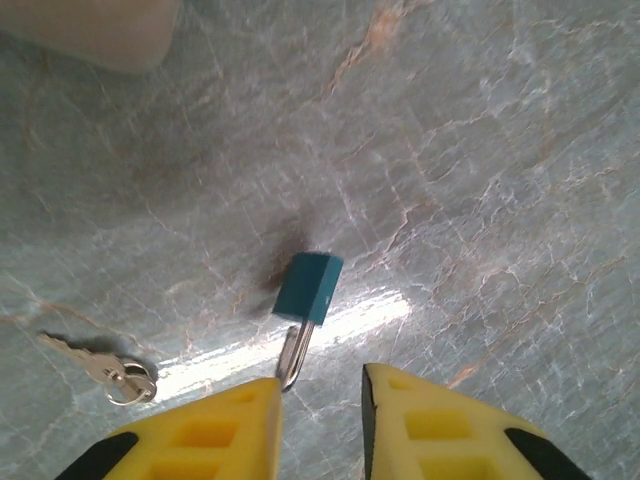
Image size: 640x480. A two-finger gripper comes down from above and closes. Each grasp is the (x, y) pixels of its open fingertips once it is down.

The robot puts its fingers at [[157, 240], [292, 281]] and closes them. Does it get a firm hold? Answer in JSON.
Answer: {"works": false, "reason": "finger_hits_object"}

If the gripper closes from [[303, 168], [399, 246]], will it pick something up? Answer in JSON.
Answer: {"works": false, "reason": "misses"}

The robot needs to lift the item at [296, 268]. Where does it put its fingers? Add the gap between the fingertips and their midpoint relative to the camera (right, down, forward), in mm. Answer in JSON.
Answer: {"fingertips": [[261, 260], [338, 295]], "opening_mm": 35, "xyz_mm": [-5, 15, 152]}

